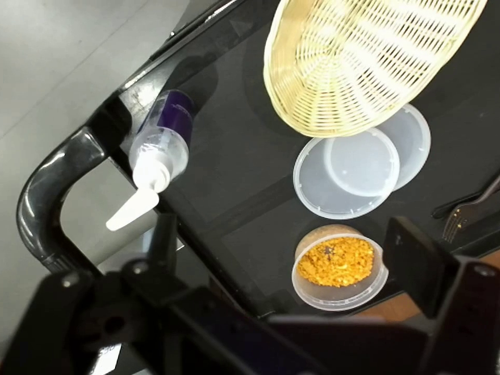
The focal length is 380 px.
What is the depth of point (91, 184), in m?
1.415
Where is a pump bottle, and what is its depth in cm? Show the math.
Pixel: (162, 136)
Edge pixels: (127, 155), (183, 172)
Size in pixels = √((183 - 127)² + (172 - 155)²) = 59 px
Real size ≈ 4.5 cm
Distance from the camera = focal length × real size / size in pixels = 380 × 4.5 / 59 = 29.0 cm
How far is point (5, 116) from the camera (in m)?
1.266
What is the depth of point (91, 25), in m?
1.147
